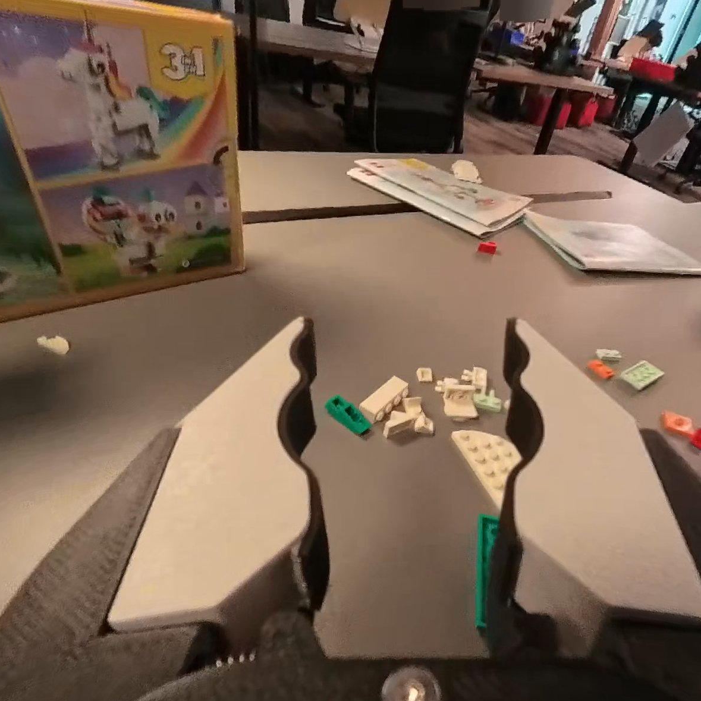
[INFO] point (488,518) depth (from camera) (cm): 20.0
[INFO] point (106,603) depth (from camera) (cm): 6.6
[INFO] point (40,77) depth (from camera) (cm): 23.2
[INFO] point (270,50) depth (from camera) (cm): 204.3
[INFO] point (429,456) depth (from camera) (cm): 23.0
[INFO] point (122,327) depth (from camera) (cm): 28.6
